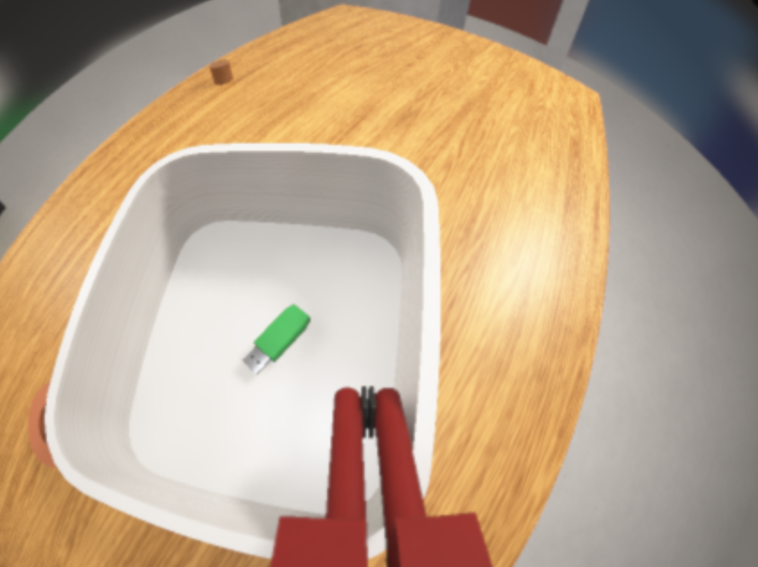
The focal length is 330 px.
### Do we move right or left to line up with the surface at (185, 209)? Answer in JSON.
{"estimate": "left"}

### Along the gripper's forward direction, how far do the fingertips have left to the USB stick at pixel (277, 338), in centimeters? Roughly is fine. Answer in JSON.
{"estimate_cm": 5}

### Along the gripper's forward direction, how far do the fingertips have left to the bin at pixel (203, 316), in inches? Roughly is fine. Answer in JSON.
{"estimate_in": 3}

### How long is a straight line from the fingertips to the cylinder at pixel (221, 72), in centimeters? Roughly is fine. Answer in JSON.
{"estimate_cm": 41}

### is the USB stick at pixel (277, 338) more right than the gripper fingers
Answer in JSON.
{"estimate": false}

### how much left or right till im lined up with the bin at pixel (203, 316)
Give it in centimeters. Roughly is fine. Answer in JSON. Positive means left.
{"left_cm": 10}

